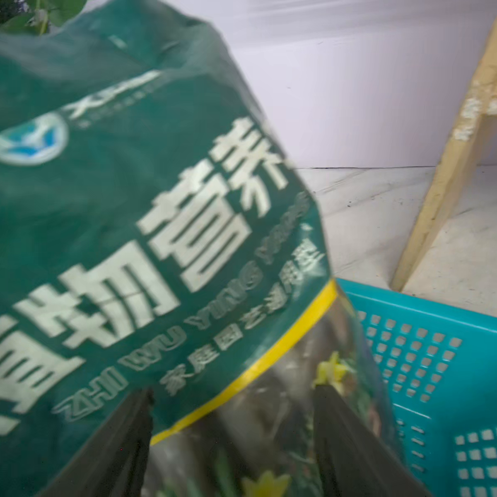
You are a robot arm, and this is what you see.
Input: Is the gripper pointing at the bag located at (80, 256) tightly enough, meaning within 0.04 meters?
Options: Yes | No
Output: No
